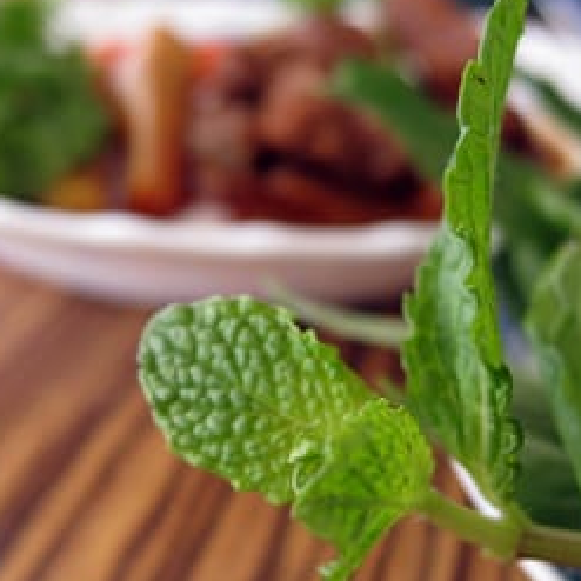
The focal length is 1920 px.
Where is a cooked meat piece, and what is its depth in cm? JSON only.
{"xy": [325, 201], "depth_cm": 53.2}
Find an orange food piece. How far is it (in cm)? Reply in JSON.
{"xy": [156, 121], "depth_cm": 54.8}
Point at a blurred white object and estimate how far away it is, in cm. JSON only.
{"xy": [182, 238], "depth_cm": 46.6}
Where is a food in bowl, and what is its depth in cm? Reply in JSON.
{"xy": [144, 102], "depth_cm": 55.3}
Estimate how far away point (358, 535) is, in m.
0.309
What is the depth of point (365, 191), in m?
0.536
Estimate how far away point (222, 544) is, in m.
0.406
